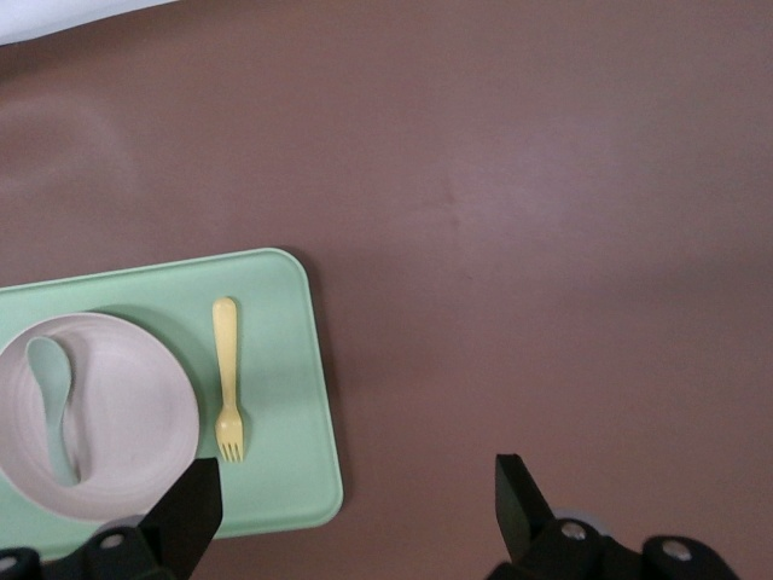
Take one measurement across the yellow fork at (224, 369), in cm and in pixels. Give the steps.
Actual size ≈ 15.6 cm
Opposite edges: (221, 297), (230, 460)
Size in pixels = √((230 - 221)² + (460 - 297)²) = 163 px
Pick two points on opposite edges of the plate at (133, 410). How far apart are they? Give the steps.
Actual size ≈ 19.7 cm
Opposite edges: (99, 314), (99, 521)
Size in pixels = 521 - 314 = 207 px
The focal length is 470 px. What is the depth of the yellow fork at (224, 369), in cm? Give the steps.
Depth = focal length · actual size / size in pixels = 470 · 15.6 / 163 = 45.0 cm
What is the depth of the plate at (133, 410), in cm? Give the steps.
Depth = focal length · actual size / size in pixels = 470 · 19.7 / 207 = 44.7 cm
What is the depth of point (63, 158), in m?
0.42
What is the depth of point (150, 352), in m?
0.43
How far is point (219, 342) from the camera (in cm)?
42.7
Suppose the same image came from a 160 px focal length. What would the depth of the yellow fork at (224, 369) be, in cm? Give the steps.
Depth = focal length · actual size / size in pixels = 160 · 15.6 / 163 = 15.3 cm
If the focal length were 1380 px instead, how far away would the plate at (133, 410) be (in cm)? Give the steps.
Depth = focal length · actual size / size in pixels = 1380 · 19.7 / 207 = 131.3 cm
